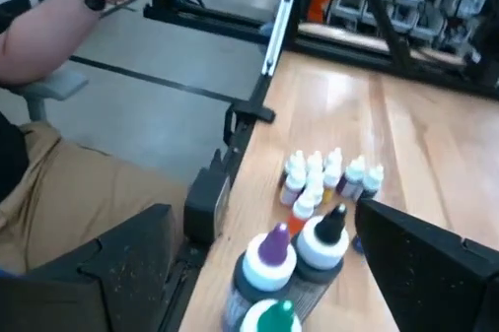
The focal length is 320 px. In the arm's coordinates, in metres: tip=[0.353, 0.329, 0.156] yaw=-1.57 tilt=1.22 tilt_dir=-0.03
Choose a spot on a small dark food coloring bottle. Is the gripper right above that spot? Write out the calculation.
Small dark food coloring bottle: at (320, 242)
Spot straight below the gripper: (247, 300)
Error right in the picture ~ 0.043 m
Error up in the picture ~ 0.034 m
Picture right, in the arm's axes = (cos(yaw), sin(yaw)) = (cos(-1.57), sin(-1.57)) = (0.001, -1.000)
Picture up, in the arm's axes = (-sin(yaw), cos(yaw)) = (1.000, 0.001)
Move = error right * picture right + error up * picture up = 0.043 * (0.001, -1.000) + 0.034 * (1.000, 0.001) = (0.034, -0.043) m
Goal = tip + move = (0.353, 0.329) + (0.034, -0.043) = (0.387, 0.286) m
Distance to move = sqrt(0.034**2 + (-0.043)**2) = 0.055 m
Lined up (within 0.02 m)? 0.055 >= 0.02, so no
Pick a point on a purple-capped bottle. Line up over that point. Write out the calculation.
Purple-capped bottle: at (266, 263)
Spot straight below the gripper: (247, 300)
Error right in the picture ~ 0.010 m
Error up in the picture ~ 0.018 m
Picture right, in the arm's axes = (cos(yaw), sin(yaw)) = (cos(-1.57), sin(-1.57)) = (0.001, -1.000)
Picture up, in the arm's axes = (-sin(yaw), cos(yaw)) = (1.000, 0.001)
Move = error right * picture right + error up * picture up = 0.010 * (0.001, -1.000) + 0.018 * (1.000, 0.001) = (0.018, -0.010) m
Goal = tip + move = (0.353, 0.329) + (0.018, -0.010) = (0.371, 0.319) m
Distance to move = sqrt(0.018**2 + (-0.010)**2) = 0.021 m
Lined up before the move (within 0.02 m)? 0.021 >= 0.02, so no
